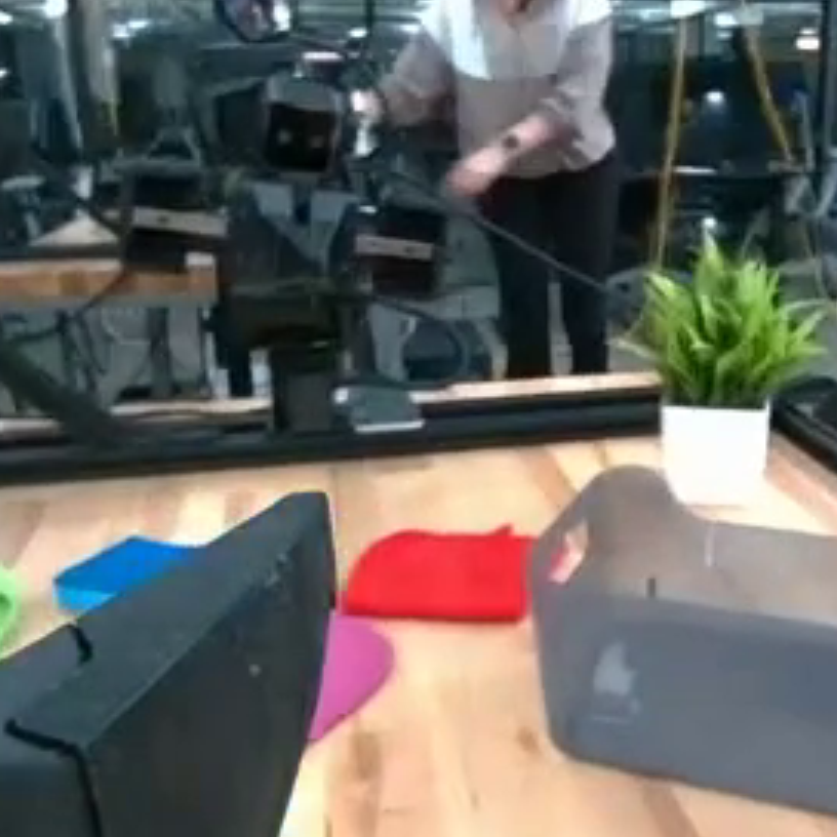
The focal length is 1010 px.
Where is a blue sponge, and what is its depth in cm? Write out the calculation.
Pixel: (75, 583)
Edge pixels: (58, 599), (168, 544)
Size in the image = √((168 − 58)² + (599 − 544)²) = 123 px
Actual size ≈ 6.3 cm
Depth = focal length × actual size ÷ size in the image = 1010 × 6.3 ÷ 123 = 51.7 cm
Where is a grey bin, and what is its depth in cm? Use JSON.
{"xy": [724, 656], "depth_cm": 37.0}
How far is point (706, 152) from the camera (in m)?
4.604
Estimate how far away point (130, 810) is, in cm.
6.4
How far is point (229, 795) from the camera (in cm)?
7.9
